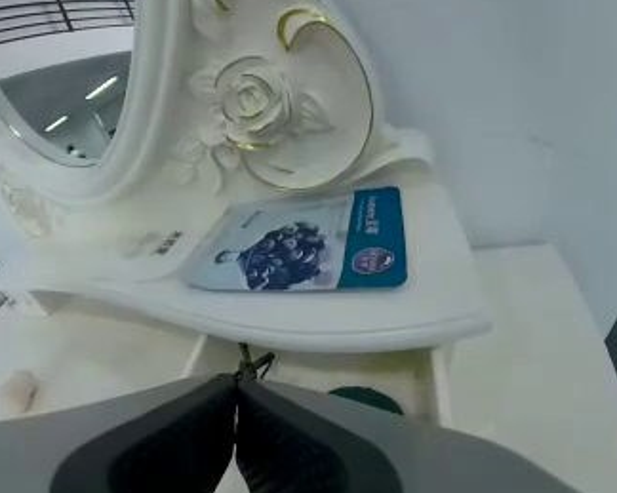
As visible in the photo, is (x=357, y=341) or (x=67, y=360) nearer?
(x=357, y=341)

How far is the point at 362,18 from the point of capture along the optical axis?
0.181 metres

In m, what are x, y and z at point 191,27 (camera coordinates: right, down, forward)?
(-0.078, -0.162, 0.165)

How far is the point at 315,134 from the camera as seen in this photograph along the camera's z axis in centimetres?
20.7

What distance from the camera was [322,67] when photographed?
0.179 metres

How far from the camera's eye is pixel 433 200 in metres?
0.200

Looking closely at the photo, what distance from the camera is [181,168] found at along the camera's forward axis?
9.88 inches

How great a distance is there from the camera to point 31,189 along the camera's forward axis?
328 mm

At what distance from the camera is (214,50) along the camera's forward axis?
178 mm

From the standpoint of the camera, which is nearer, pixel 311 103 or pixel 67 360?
pixel 311 103

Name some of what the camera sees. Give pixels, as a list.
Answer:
- drawer [425,383]

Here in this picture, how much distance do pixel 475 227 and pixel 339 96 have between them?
0.595 ft

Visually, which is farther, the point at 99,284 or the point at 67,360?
the point at 67,360

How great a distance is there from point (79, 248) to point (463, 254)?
465 millimetres

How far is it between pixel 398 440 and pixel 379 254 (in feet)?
0.355

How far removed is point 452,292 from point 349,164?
4.64 inches

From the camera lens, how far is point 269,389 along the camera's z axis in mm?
98

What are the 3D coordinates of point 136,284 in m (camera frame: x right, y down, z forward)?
(-0.139, 0.033, 0.205)
